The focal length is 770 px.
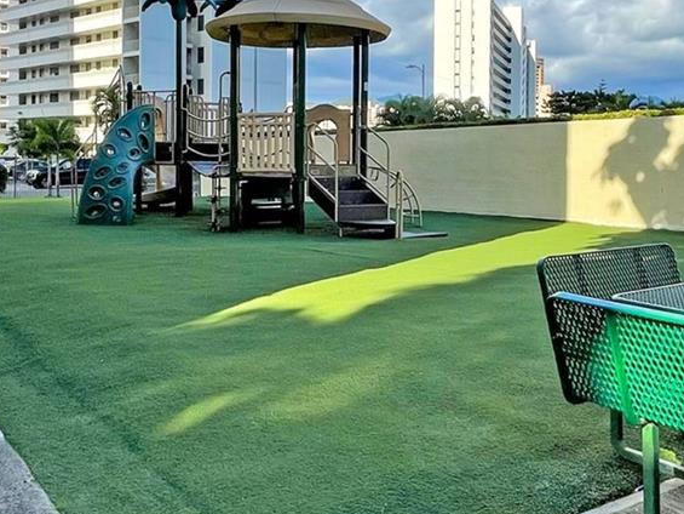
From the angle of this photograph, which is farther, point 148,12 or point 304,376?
point 148,12

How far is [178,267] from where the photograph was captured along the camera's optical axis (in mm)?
8740

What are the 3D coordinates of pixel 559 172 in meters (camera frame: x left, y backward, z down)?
(-4.43, -15.40, -1.76)

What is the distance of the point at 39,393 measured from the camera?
4.35m

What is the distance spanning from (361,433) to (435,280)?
446 centimetres

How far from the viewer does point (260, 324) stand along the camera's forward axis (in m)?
5.85

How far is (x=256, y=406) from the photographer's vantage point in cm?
399

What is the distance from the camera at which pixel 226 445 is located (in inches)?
138

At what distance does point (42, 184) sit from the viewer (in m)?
34.9

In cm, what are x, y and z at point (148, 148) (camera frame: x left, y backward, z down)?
(383, -1520, -221)

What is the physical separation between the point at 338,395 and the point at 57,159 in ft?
125

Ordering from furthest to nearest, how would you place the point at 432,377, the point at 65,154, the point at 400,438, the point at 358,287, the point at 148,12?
the point at 148,12 > the point at 65,154 > the point at 358,287 > the point at 432,377 > the point at 400,438

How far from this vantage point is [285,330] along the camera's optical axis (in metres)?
5.65

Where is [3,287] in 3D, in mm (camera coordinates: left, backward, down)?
(3276, -7608, 260)

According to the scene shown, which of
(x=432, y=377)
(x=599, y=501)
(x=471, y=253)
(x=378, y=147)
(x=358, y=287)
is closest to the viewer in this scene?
(x=599, y=501)

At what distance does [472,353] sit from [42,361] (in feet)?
8.88

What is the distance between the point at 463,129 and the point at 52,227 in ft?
29.6

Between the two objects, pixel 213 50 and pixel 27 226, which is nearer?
pixel 27 226

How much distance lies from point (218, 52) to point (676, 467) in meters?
61.9

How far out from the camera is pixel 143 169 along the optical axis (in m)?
16.0

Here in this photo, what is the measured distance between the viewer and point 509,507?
9.32 feet

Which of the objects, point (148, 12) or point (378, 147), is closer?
point (378, 147)

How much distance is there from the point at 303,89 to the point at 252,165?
2.11m
